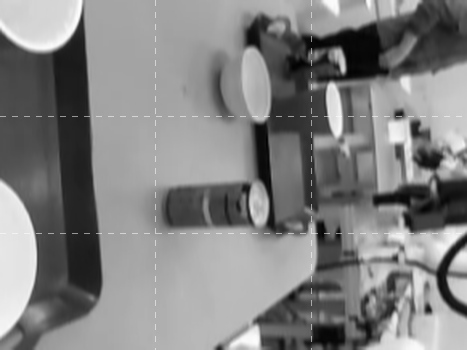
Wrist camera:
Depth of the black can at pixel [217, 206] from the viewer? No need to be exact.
66 cm

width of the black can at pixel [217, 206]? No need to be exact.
5 cm

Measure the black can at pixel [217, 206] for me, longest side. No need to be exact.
12 cm

